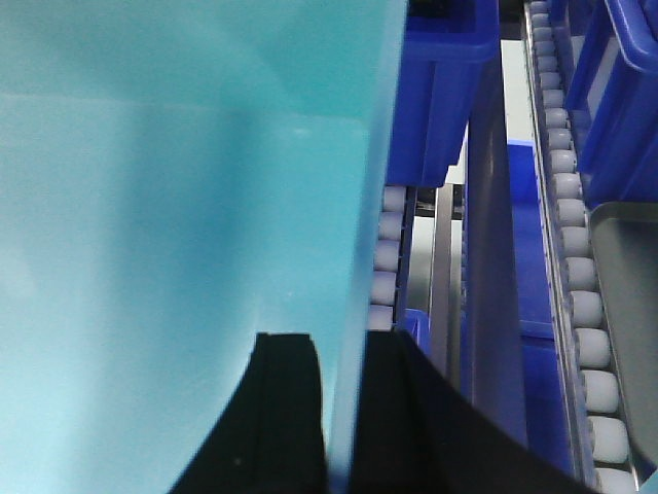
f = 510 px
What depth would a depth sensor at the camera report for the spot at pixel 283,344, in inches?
4.3 inches

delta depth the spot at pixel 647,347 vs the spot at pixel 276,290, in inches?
7.4 inches

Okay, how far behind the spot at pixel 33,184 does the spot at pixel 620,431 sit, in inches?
6.0 inches

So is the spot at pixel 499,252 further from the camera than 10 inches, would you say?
yes

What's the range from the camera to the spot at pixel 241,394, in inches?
3.6 inches

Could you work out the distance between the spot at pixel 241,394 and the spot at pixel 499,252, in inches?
14.6 inches

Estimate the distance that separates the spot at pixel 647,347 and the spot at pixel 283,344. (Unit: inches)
15.3 inches

